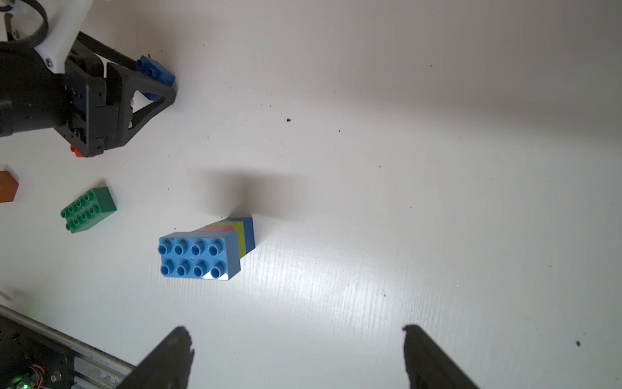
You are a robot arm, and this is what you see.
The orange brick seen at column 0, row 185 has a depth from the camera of 33.4 centimetres.
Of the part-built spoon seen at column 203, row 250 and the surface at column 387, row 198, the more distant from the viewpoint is the surface at column 387, row 198.
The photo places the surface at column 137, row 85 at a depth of 22.1 centimetres.
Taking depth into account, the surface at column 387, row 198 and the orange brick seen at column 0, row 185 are 50.6 centimetres apart.
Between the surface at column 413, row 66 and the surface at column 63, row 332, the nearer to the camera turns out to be the surface at column 413, row 66.
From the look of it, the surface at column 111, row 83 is 21.0 centimetres from the camera.
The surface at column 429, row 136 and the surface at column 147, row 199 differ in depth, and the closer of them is the surface at column 429, row 136.
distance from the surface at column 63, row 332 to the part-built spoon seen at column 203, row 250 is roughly 35.6 centimetres
